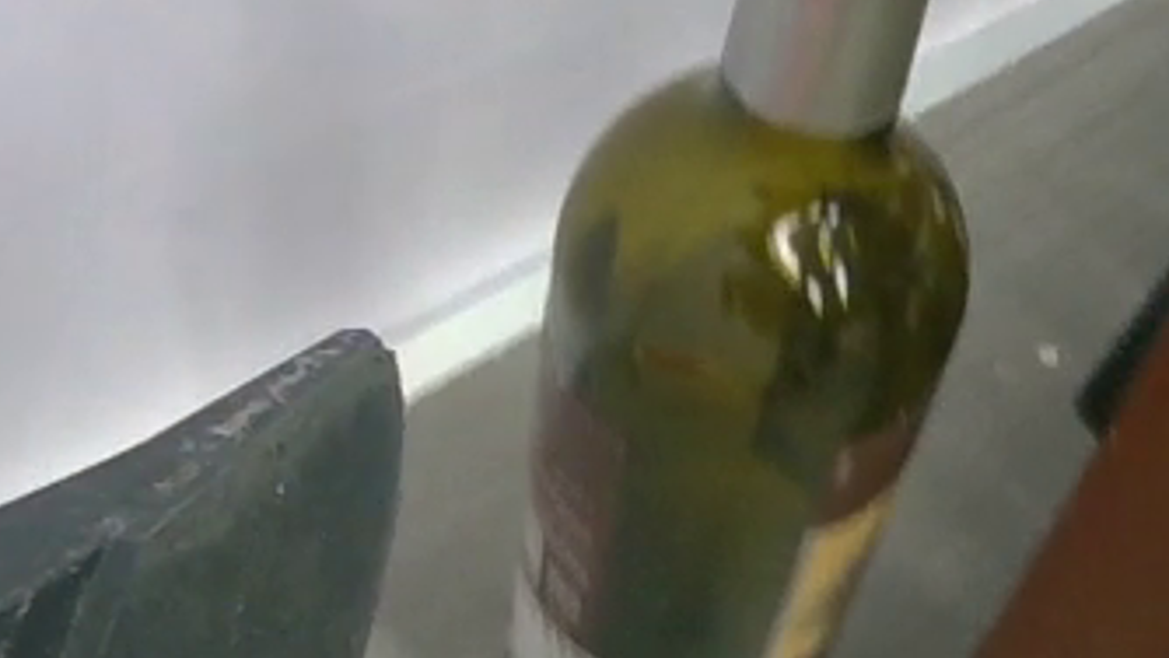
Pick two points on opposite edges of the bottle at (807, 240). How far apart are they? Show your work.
Physical span: about 6.9 cm
Edge pixels: (586, 158), (963, 299)
Span in pixels = sqrt((963 - 586)^2 + (299 - 158)^2) = 403 px
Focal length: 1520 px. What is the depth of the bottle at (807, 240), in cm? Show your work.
Depth = focal length * physical span / span in pixels = 1520 * 6.9 / 403 = 26.0 cm
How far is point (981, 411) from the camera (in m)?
0.487
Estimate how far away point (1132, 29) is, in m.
0.655
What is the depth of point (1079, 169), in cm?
58.2
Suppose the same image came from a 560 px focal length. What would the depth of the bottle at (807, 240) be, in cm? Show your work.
Depth = focal length * physical span / span in pixels = 560 * 6.9 / 403 = 9.6 cm
